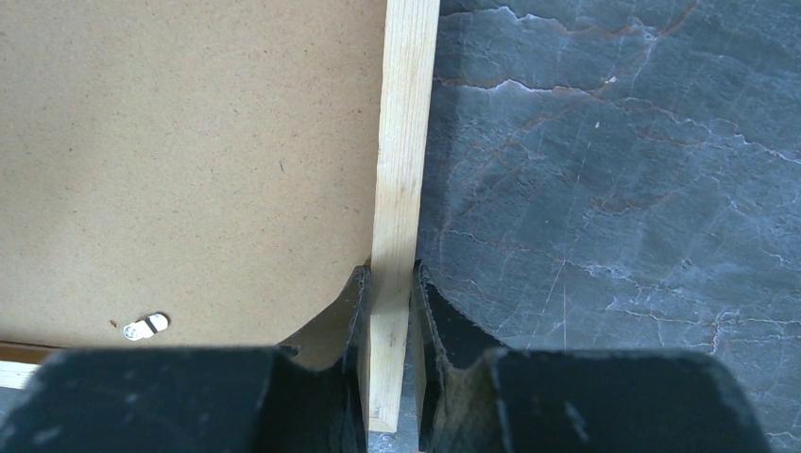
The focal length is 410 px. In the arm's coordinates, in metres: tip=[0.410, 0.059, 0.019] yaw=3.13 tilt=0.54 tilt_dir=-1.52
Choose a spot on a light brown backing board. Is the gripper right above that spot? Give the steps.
Light brown backing board: pixel (190, 108)
Where the gripper would land: (394, 273)
Error right in the picture ≈ -0.067 m
Error up in the picture ≈ 0.059 m
Picture right, in the arm's axes = (cos(yaw), sin(yaw)) = (cos(3.13), sin(3.13)) = (-1.000, 0.012)
Picture up, in the arm's axes = (-sin(yaw), cos(yaw)) = (-0.012, -1.000)
Move = error right × picture right + error up × picture up = -0.067 × (-1.000, 0.012) + 0.059 × (-0.012, -1.000) = (0.066, -0.060) m
Goal = tip + move = (0.410, 0.059) + (0.066, -0.060) = (0.476, -0.001) m
Distance to move = √(0.066² + (-0.060)²) = 0.089 m
Lined up (within 0.02 m)? 0.089 ≥ 0.02, so no
